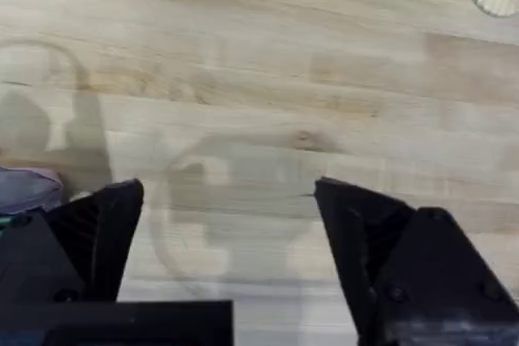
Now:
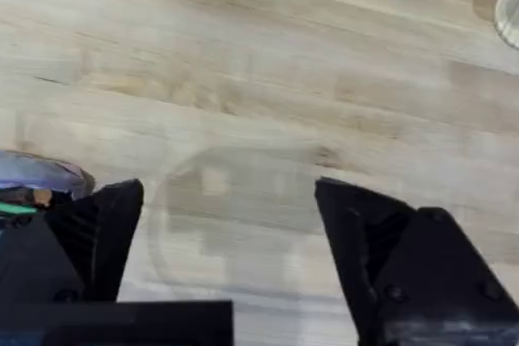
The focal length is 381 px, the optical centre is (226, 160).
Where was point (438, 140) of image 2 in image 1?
[419, 115]
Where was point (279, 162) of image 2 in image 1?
[259, 149]
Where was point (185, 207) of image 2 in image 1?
[167, 202]
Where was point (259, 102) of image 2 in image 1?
[234, 90]
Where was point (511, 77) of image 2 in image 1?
[489, 45]
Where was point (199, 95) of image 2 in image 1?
[172, 87]
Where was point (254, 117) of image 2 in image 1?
[230, 106]
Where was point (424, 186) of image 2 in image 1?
[408, 162]
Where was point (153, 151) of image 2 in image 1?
[129, 148]
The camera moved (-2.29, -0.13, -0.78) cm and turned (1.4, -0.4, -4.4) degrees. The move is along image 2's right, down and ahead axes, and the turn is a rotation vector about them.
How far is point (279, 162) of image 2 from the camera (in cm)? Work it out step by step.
In image 1: (259, 149)
Lens distortion: small
Without the rotation = (259, 149) rotated by (-1.4, 0.4, 4.4) degrees = (262, 161)
Parallax in x = 262 - 279 = -17 px
Pixels from centre = 262 - 226 = 36 px
Depth = (focal length × move right - pixels from centre × move ahead) / parallax = (381 × (-2.29) - 36 × (-0.78)) / (-17) = (-872.49 - (-28.08)) / (-17) = -844.41 / (-17) = 49.7 cm
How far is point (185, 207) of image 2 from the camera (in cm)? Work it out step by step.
In image 1: (167, 202)
Lens distortion: small
Without the rotation = (167, 202) rotated by (-1.4, 0.4, 4.4) degrees = (166, 207)
Parallax in x = 166 - 185 = -19 px
Pixels from centre = 166 - 226 = -60 px
Depth = (focal length × move right - pixels from centre × move ahead) / parallax = (381 × (-2.29) - (-60) × (-0.78)) / (-19) = (-872.49 - 46.8) / (-19) = -919.29 / (-19) = 48.4 cm
